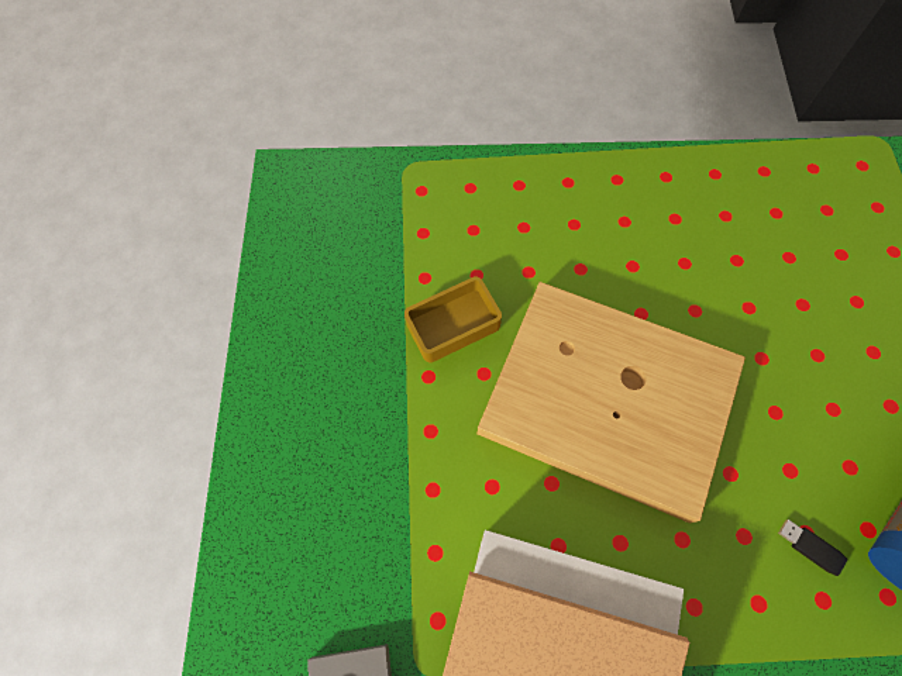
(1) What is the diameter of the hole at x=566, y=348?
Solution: 0.5 inches
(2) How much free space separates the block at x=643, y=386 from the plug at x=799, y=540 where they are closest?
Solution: 2.4 inches
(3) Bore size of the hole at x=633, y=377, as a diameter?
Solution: 0.8 inches
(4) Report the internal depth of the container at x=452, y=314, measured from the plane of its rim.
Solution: 0.8 inches
